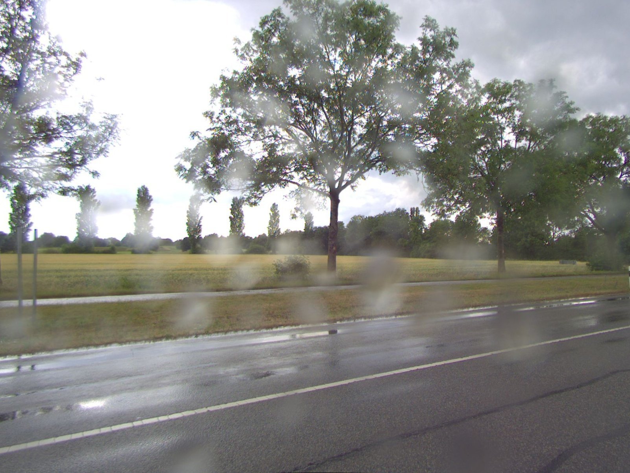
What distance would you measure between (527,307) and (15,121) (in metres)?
14.4

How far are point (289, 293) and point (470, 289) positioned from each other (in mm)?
6922

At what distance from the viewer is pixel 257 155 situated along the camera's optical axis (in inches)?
669

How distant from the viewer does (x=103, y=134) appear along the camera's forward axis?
1485 cm

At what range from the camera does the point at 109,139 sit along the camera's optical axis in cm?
1498

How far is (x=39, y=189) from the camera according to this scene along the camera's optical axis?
51.2ft

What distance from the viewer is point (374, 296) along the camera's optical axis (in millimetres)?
12278

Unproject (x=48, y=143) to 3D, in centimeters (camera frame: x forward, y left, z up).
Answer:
(1558, 1053, 352)

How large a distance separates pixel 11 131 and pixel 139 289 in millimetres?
6129

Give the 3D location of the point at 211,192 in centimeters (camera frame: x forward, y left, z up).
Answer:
(1731, 459, 189)

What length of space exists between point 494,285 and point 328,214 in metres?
8.49

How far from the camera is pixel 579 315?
8534 mm

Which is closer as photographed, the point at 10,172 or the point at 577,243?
the point at 10,172

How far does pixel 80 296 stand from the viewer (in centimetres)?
1235

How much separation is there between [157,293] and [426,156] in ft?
35.9

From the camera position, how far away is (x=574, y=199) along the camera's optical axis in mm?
24117

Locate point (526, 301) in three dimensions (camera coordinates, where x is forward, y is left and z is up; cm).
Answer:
(1085, -599, -177)

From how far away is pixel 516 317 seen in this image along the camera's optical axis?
813 cm

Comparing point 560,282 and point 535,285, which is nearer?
point 535,285

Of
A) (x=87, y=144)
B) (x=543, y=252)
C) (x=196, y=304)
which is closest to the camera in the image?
(x=196, y=304)

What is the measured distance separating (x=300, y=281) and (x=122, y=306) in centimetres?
866

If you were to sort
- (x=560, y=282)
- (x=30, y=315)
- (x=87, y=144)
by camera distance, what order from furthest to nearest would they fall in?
1. (x=560, y=282)
2. (x=87, y=144)
3. (x=30, y=315)

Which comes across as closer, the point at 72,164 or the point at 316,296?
the point at 316,296
